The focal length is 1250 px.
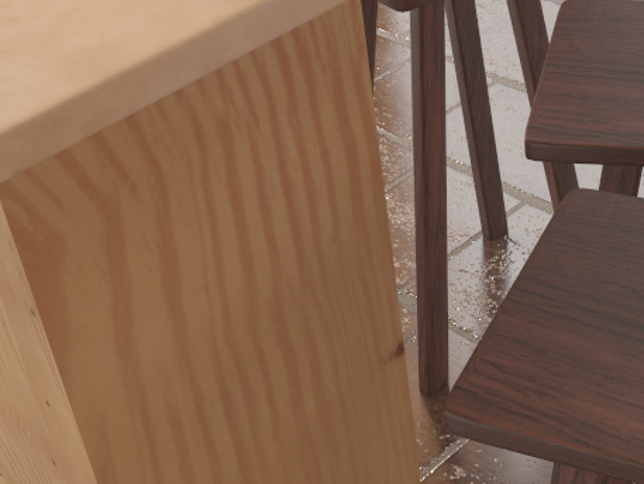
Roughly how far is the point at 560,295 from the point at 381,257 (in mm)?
559

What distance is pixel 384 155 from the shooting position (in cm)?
312

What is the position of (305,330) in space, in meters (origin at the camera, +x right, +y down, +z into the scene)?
(-0.02, 0.13, 1.78)

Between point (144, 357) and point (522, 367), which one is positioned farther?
point (144, 357)

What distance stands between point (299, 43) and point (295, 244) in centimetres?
29

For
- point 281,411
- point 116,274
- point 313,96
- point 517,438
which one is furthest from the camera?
point 281,411

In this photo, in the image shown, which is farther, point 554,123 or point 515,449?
point 554,123

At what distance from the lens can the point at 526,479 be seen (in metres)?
2.22

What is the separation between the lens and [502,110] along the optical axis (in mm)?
3212

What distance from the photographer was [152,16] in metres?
1.03

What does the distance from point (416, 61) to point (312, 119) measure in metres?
0.52

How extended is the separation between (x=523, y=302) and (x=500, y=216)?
4.85ft

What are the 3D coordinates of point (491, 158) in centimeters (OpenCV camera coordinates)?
(36, -18, 264)

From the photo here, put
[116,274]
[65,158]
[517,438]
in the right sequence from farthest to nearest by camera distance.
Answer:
1. [116,274]
2. [65,158]
3. [517,438]

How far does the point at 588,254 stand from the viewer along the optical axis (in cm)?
135

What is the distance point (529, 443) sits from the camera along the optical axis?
1154 mm

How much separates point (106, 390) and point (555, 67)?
0.72m

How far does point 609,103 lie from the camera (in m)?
1.58

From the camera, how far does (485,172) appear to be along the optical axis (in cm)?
265

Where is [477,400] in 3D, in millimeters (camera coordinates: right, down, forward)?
(148, 151, 1193)

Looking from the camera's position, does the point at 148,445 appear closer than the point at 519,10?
Yes

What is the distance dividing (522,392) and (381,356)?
739mm

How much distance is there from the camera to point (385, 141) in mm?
3168
